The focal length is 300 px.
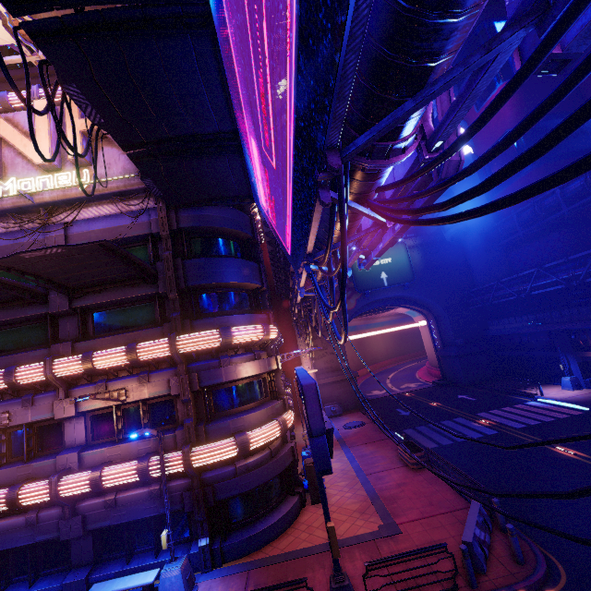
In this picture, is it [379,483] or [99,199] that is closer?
[99,199]

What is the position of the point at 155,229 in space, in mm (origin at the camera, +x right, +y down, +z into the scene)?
(-6817, -3217, 14398)

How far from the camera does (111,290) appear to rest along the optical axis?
13.9 meters

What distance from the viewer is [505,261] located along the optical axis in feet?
113

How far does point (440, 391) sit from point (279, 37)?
38326 millimetres

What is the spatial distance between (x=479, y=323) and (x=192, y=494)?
36.2 m

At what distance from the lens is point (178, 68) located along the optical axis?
7.86 metres

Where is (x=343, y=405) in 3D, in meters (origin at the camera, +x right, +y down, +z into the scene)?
(5.51, 12.53, 33.56)

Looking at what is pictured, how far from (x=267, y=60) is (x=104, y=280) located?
12.3m

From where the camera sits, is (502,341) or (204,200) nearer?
(204,200)

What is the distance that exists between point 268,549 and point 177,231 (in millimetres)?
14735

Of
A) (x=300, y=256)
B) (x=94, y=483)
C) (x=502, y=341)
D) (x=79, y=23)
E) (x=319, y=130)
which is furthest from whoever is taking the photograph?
(x=502, y=341)

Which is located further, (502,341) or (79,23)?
(502,341)

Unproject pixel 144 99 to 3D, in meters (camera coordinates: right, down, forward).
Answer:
(-4.38, -5.70, 8.58)

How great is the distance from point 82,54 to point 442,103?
842cm

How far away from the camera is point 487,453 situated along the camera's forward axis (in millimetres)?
17250

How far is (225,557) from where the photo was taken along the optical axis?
39.5ft

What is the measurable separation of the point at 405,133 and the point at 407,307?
3897 cm

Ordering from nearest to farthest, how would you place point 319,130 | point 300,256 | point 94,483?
1. point 319,130
2. point 300,256
3. point 94,483

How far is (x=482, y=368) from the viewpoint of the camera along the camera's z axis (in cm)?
3472

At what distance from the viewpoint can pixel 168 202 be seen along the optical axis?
1384 cm

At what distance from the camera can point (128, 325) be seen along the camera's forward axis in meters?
14.4

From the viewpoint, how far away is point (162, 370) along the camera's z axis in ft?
43.8
